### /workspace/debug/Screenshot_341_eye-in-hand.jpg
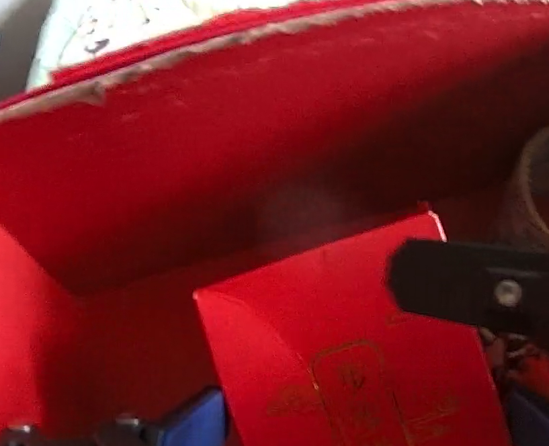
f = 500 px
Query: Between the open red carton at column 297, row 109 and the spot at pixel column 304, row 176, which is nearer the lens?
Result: The open red carton at column 297, row 109.
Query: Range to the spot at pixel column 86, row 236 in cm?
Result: Approximately 20.1 cm.
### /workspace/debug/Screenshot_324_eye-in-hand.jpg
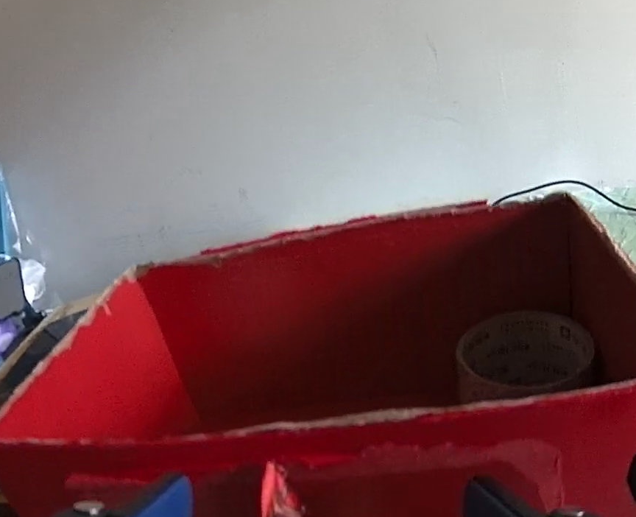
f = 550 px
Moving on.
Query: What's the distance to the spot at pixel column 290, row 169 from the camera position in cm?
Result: Approximately 72.5 cm.
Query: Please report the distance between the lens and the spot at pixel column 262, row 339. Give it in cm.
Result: Approximately 35.4 cm.
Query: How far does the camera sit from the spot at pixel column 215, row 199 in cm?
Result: Approximately 76.5 cm.
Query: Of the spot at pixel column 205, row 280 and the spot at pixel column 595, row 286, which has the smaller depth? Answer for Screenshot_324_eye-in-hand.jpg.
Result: The spot at pixel column 595, row 286.
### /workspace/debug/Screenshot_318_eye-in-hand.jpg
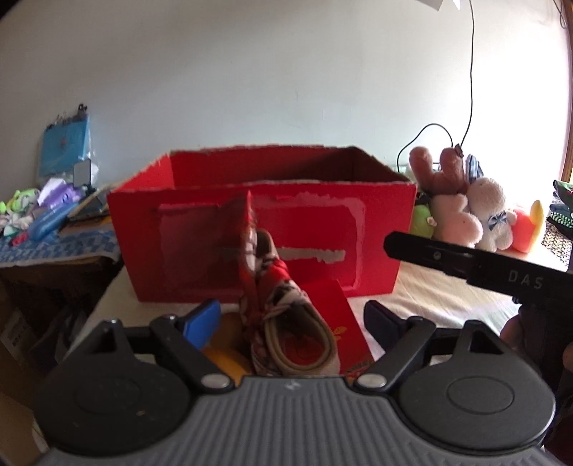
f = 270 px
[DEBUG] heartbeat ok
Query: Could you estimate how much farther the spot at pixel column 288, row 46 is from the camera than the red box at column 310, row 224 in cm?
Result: Approximately 35.9 cm.
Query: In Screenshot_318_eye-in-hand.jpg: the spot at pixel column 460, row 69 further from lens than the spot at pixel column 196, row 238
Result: Yes.
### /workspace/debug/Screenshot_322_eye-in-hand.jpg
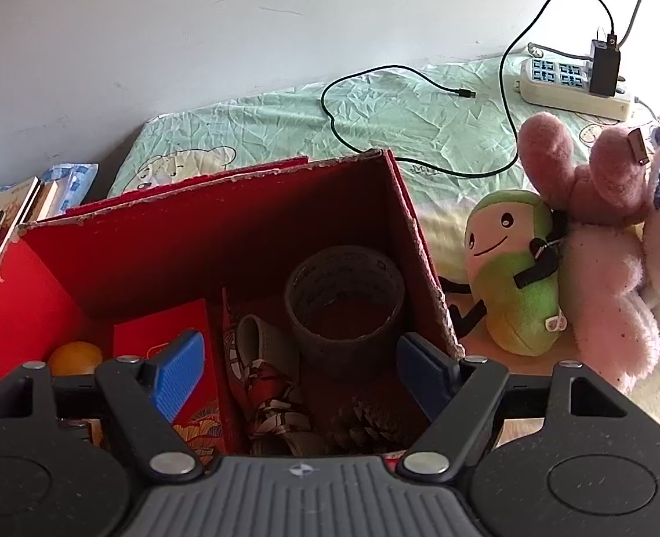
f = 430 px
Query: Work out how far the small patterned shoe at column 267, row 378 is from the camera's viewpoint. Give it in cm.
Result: Approximately 26.0 cm.
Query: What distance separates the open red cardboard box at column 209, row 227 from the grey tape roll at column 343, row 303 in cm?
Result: Approximately 12.0 cm.
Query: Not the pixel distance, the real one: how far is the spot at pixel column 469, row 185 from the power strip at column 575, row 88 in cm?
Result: Approximately 23.6 cm.
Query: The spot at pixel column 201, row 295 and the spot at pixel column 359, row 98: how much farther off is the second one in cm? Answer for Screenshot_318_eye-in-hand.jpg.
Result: Approximately 42.3 cm.
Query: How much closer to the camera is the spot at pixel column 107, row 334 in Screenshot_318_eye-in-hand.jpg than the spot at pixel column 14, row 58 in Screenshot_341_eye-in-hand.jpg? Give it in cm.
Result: 44.5 cm.
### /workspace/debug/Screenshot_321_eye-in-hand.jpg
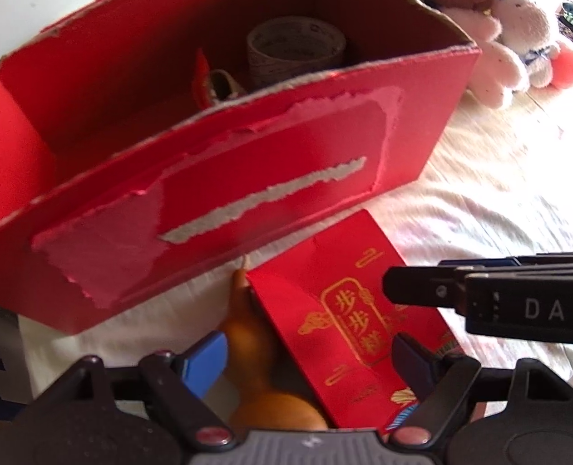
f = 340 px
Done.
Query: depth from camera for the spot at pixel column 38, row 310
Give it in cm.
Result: Approximately 15.4 cm.
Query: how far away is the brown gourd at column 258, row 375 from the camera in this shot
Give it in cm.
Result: Approximately 16.2 cm.
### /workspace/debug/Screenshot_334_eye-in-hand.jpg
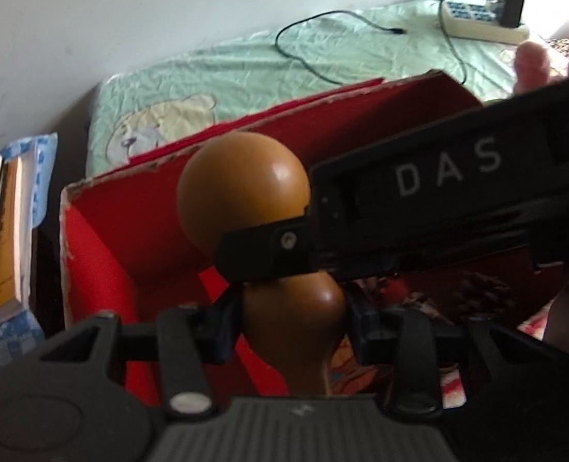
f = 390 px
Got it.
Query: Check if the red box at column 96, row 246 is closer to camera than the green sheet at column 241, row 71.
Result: Yes.
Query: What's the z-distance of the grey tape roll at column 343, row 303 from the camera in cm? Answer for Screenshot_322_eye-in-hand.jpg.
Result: Approximately 34.1 cm.
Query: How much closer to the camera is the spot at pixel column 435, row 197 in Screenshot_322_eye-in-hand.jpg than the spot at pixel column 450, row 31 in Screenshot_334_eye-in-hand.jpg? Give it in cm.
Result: 11.0 cm.
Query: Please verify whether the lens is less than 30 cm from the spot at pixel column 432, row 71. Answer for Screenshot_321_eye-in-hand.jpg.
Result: Yes.
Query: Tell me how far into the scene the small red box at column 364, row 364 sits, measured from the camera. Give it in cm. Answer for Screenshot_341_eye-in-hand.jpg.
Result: Approximately 13.4 cm.
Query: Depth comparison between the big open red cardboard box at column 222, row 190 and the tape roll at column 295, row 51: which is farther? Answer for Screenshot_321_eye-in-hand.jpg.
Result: The tape roll.
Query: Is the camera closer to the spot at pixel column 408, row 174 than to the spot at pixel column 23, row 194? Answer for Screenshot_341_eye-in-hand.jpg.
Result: No.
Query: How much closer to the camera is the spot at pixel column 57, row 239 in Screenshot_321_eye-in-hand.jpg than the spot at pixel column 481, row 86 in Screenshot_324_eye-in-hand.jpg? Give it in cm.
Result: 50.8 cm.
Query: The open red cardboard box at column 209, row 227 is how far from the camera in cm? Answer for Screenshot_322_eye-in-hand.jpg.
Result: Approximately 29.2 cm.
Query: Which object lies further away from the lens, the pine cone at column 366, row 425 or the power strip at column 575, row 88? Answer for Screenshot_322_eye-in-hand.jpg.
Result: The power strip.
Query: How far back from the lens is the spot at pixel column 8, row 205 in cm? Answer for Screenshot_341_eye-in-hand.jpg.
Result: Approximately 17.0 cm.
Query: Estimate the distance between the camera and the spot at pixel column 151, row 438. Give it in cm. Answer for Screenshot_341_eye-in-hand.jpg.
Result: Approximately 9.7 cm.
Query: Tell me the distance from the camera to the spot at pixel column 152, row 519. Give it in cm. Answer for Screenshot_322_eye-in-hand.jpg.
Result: Approximately 4.5 cm.
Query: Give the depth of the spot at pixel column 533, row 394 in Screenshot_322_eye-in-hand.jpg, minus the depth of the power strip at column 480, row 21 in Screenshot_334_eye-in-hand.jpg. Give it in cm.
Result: -41.1 cm.
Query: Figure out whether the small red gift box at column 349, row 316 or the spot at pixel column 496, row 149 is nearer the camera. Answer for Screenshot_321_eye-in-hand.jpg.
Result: The small red gift box at column 349, row 316.
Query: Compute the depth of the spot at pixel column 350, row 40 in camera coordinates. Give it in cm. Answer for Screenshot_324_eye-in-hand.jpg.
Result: Approximately 64.1 cm.
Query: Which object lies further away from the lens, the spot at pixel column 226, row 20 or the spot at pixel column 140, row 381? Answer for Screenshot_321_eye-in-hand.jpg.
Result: The spot at pixel column 226, row 20.
